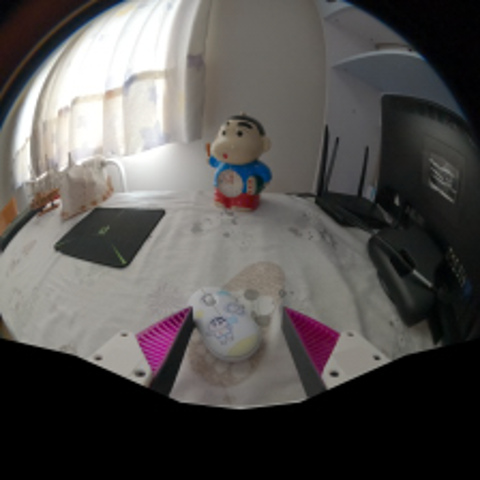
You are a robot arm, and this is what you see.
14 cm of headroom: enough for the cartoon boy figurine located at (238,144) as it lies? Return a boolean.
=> False
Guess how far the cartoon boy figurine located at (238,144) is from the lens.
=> 34.0 cm.
